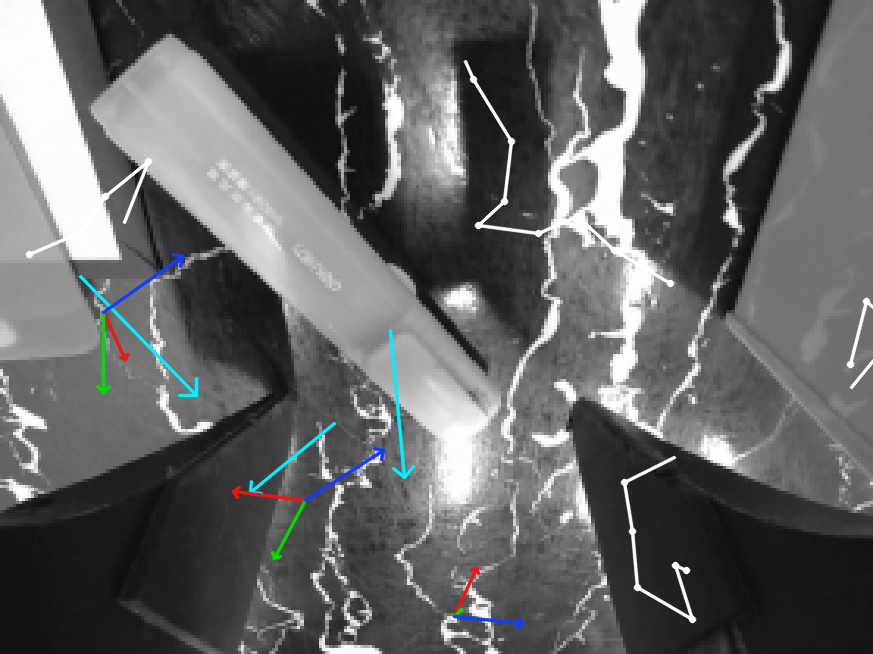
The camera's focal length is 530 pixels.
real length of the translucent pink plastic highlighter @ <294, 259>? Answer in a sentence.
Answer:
Judging from the image, the translucent pink plastic highlighter @ <294, 259> is about 0.113 meters long.
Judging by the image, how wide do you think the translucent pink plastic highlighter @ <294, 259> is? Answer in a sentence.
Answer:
The translucent pink plastic highlighter @ <294, 259> measures 0.023 meters across.
